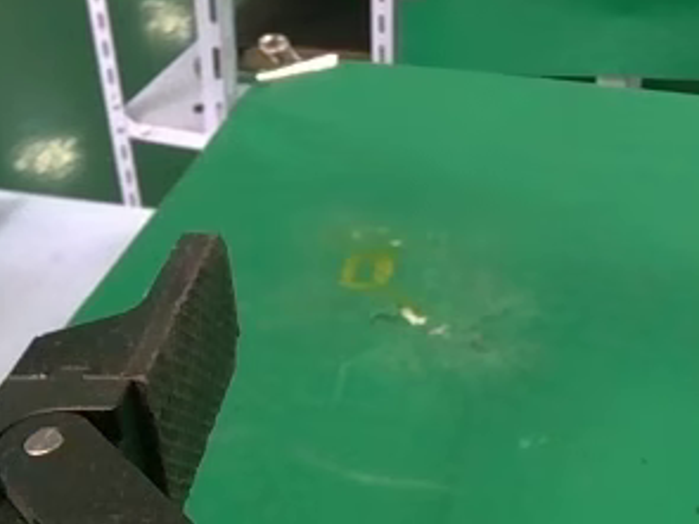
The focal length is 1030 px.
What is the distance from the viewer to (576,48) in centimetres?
138.0

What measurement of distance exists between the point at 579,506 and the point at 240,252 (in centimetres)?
27.5

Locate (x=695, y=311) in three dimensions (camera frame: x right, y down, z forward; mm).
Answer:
(211, 31, 609)

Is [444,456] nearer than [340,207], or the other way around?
[444,456]

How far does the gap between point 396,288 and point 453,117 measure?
8.34 inches

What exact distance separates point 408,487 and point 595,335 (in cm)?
15.6

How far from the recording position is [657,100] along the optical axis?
0.815 metres

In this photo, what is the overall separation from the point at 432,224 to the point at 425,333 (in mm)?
108

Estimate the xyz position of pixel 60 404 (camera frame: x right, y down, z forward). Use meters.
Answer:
(-0.032, 0.016, 0.122)

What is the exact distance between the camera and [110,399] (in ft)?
0.400

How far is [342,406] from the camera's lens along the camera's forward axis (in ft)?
1.837

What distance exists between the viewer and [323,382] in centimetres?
57.5

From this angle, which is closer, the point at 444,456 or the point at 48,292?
the point at 444,456

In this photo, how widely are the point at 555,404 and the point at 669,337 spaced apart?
9.0 cm

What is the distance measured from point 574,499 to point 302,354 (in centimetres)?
17.5

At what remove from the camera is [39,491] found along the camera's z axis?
107 millimetres

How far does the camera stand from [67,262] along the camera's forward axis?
2.759 ft

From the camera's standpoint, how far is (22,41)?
264.8 cm

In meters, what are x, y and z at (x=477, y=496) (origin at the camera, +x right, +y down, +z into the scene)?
(0.064, 0.114, 0.509)

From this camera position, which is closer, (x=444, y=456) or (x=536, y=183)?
(x=444, y=456)

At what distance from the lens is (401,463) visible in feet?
1.730
